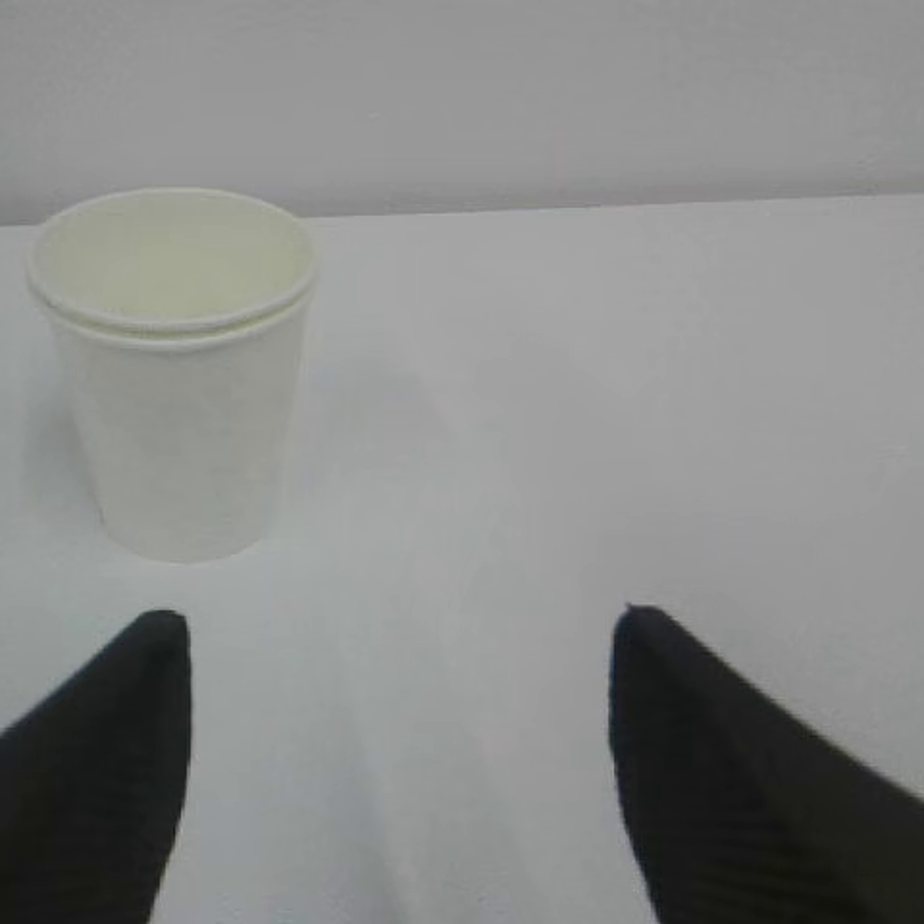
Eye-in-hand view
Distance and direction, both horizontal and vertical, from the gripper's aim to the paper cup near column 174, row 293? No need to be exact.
62mm to the left / 13mm up
